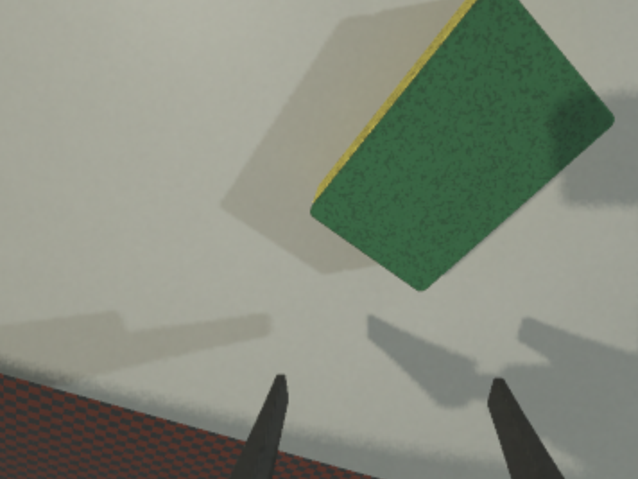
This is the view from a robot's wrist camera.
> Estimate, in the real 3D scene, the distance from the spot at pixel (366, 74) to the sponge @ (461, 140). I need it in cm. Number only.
5
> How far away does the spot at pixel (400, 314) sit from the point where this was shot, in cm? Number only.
19
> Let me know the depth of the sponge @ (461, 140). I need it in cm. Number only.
11
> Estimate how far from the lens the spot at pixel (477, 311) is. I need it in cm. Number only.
18
